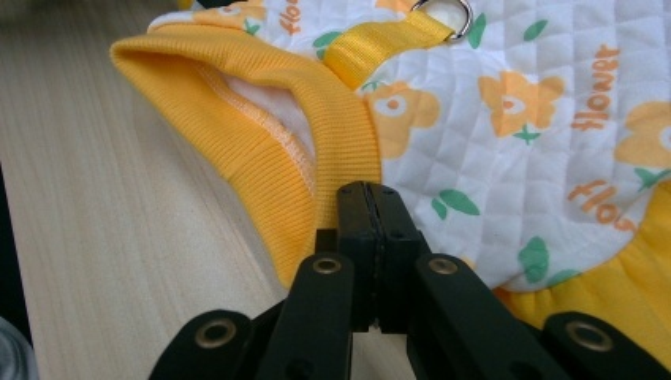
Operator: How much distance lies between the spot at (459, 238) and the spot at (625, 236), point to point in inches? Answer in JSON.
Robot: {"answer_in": 1.7}
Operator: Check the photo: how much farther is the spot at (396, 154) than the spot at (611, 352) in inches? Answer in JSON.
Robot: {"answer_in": 2.0}
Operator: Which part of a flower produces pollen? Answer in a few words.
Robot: The anther of the stamen
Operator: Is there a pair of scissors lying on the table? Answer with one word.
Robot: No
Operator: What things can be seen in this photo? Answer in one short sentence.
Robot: A black gripper, a flower-print quilted garment with yellow trim and a metal ring, and a pale wood-look table are in view.
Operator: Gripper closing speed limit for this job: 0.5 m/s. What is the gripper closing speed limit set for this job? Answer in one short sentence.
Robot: The gripper closing speed limit is 0.5 m/s.
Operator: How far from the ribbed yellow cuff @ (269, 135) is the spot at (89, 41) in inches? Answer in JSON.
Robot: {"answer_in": 6.1}
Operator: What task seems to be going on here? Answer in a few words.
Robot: Gripping or handling a small garment
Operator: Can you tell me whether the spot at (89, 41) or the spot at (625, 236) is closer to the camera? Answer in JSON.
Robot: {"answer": "spot at (625, 236)"}
